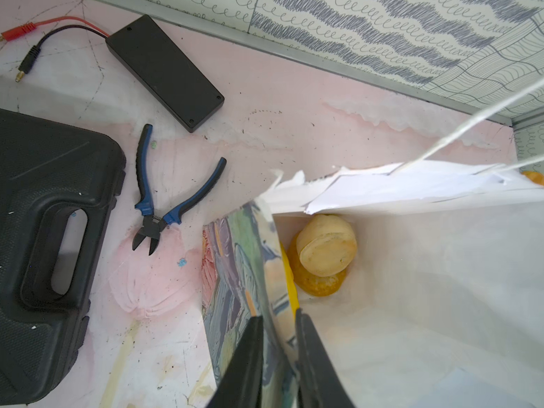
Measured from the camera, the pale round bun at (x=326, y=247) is 27.8 cm away.
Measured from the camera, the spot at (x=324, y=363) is 7.0 cm away.
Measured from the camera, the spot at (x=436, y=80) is 49.4 cm away.
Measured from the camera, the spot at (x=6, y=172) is 21.3 cm away.
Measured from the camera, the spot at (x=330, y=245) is 27.7 cm away.
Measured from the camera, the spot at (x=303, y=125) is 39.5 cm away.
